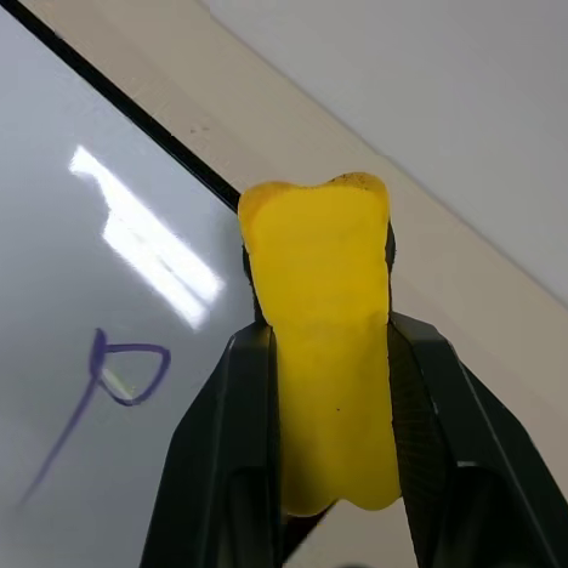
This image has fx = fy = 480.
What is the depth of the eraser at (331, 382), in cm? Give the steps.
Physical span ≈ 6.4 cm
Opposite edges: (311, 186), (344, 499)
Span in pixels = √((344 − 311)² + (499 − 186)²) = 315 px
Depth = focal length × physical span / span in pixels = 480 × 6.4 / 315 = 9.8 cm
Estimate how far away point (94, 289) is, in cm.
13.4
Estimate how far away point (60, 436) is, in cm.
12.5
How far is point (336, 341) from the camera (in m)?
0.09
